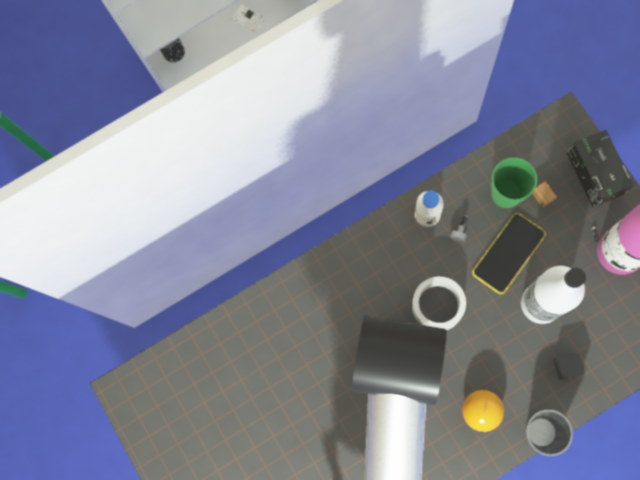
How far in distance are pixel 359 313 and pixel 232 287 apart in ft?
2.687

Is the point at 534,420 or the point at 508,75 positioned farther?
the point at 508,75

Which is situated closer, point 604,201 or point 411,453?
point 411,453

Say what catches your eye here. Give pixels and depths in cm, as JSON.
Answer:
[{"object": "box", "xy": [599, 168], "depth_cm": 161.1}, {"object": "bottle", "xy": [428, 208], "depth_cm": 158.2}]

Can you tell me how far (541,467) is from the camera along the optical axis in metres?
2.258

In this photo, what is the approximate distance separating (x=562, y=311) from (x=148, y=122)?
739 millimetres

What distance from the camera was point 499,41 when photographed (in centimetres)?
194.2

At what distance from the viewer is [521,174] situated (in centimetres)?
163.5

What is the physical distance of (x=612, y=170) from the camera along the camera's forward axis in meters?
1.608

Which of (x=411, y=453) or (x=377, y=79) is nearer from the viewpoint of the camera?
(x=411, y=453)

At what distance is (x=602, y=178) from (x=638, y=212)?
8.03 inches

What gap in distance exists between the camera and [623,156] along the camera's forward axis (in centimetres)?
241.0

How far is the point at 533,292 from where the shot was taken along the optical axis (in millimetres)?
1504

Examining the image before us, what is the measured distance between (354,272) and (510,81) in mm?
1064

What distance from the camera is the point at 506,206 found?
165.6 centimetres

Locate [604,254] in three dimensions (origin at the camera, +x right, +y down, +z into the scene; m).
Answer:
(0.522, 0.027, 1.603)

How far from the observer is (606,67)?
2466mm

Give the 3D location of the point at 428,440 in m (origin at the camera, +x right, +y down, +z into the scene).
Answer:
(0.199, 0.367, 1.601)
